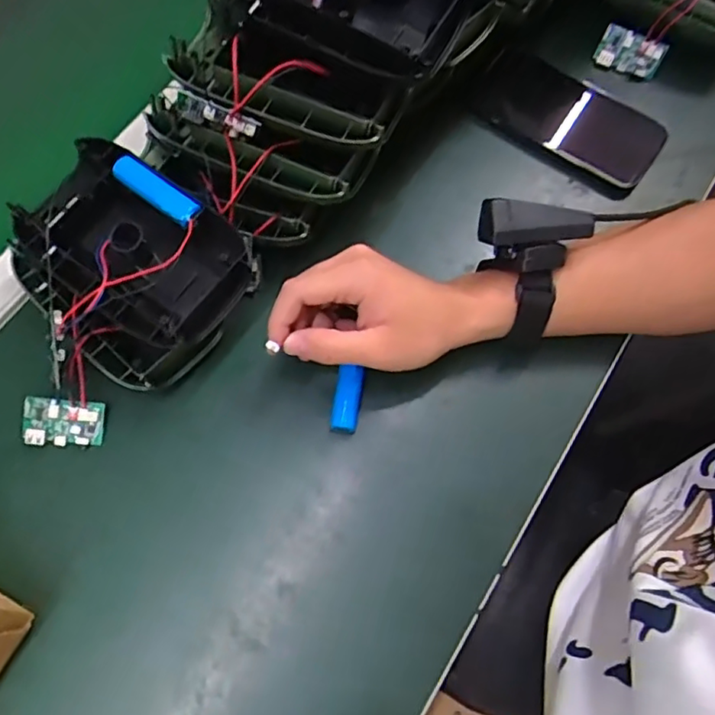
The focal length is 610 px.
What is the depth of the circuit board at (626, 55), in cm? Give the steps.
Edges: (599, 41), (659, 65)
Actual span ≈ 5.6 cm
Span in the image = √((659 − 599)² + (65 − 41)²) = 65 px
Depth = focal length × actual span / span in the image = 610 × 5.6 / 65 = 52.6 cm
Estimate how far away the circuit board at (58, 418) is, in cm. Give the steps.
Edges: (22, 420), (104, 426)
Actual span ≈ 5.8 cm
Span in the image = √((104 − 22)² + (426 − 420)²) = 82 px
Depth = focal length × actual span / span in the image = 610 × 5.8 / 82 = 43.1 cm
